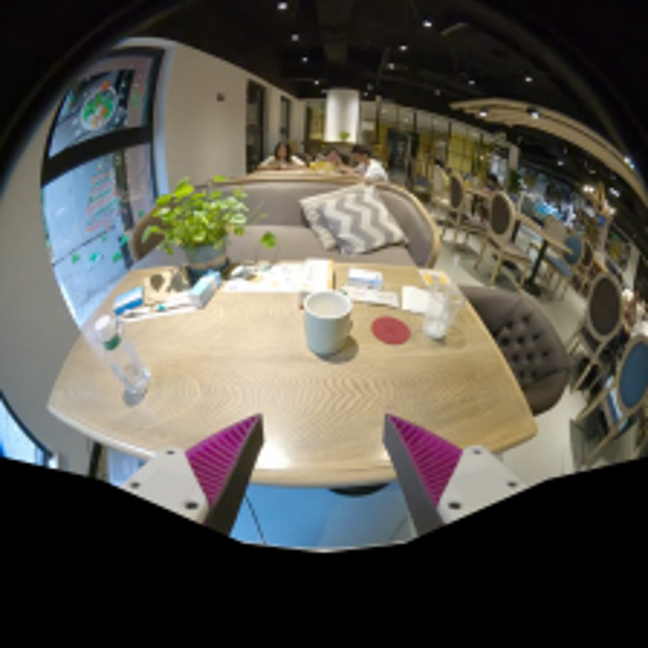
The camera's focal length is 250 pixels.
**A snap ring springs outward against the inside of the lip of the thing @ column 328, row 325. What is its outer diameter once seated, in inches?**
3.0 in.

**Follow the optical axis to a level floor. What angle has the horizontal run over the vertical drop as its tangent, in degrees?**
48 degrees.

